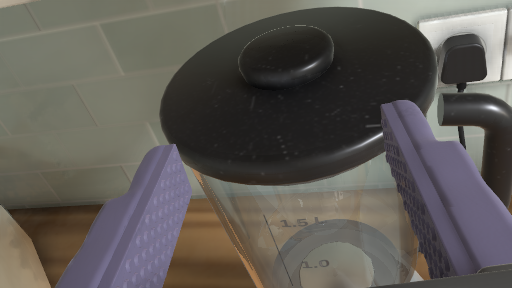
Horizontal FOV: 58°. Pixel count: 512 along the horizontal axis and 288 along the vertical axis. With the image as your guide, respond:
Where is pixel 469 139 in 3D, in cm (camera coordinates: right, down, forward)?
(26.4, -0.6, 57.1)

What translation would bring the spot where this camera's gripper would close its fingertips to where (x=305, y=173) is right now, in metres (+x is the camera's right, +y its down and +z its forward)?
(0.013, 0.010, 0.040)

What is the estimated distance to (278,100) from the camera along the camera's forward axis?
223 mm

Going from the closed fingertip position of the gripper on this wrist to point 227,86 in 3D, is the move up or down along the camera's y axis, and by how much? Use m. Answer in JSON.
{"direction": "up", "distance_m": 0.033}

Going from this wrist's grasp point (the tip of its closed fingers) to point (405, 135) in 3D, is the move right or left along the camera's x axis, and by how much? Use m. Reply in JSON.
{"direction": "right", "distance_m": 0.032}

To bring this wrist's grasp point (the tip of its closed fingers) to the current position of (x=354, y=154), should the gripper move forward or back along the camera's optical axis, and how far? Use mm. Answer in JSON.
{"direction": "forward", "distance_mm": 38}

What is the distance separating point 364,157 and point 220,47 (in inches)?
5.10

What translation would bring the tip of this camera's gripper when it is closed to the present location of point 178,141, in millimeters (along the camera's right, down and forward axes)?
(-45, -3, 69)

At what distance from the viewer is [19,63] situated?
23.46 inches

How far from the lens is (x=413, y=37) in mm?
239

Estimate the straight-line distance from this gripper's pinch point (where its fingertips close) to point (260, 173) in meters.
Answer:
0.045

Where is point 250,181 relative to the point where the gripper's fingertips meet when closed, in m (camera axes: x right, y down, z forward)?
(-0.010, 0.014, 0.048)

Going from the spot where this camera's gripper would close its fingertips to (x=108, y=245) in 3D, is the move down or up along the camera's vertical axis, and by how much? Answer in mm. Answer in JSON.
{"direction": "down", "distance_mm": 22}

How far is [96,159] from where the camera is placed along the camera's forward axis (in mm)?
699

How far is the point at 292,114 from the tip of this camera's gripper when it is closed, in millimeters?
63

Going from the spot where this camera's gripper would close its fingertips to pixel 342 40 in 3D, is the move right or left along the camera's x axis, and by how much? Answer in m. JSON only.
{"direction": "right", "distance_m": 0.039}

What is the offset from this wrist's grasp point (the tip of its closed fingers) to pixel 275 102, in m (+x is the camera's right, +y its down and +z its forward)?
(0.001, -0.022, 0.070)

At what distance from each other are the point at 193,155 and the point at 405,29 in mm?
132

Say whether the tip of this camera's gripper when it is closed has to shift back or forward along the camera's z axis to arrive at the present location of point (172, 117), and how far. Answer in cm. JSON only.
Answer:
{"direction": "forward", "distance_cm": 8.5}

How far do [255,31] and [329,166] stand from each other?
0.129 metres
